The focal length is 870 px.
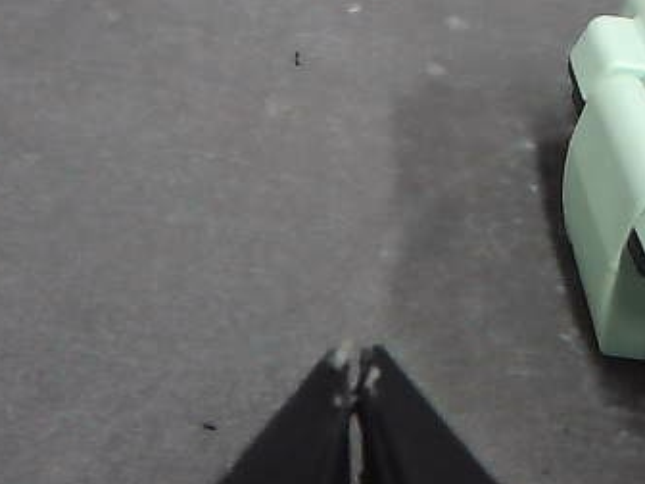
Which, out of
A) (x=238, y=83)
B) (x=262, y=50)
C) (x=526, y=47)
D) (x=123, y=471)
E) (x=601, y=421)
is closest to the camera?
(x=123, y=471)

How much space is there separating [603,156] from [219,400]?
0.501 ft

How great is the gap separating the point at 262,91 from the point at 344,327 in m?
0.16

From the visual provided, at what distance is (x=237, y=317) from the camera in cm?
29.2

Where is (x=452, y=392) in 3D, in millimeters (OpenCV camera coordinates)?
(41, 47, 278)

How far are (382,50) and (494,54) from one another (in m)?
0.07

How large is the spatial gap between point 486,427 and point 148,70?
242 mm

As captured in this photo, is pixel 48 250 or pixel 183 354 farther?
pixel 48 250

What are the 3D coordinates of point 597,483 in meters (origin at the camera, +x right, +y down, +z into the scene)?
(0.080, 0.069, 0.257)

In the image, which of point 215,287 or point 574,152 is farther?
point 574,152

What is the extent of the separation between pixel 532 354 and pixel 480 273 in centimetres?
4.2

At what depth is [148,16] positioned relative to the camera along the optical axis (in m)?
0.46

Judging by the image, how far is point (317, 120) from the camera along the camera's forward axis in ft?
1.32

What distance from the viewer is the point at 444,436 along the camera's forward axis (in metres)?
0.10

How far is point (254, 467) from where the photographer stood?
90 millimetres

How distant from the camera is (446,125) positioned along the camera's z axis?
1.349ft

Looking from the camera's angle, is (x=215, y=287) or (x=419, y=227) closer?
(x=215, y=287)

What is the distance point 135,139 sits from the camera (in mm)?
368

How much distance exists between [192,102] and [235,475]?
32.5 centimetres

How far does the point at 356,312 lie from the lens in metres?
0.30

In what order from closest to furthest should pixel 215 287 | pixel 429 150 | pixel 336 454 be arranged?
pixel 336 454
pixel 215 287
pixel 429 150

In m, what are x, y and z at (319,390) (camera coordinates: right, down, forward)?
(0.000, 0.018, 0.107)

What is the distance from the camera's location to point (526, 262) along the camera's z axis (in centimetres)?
33.4
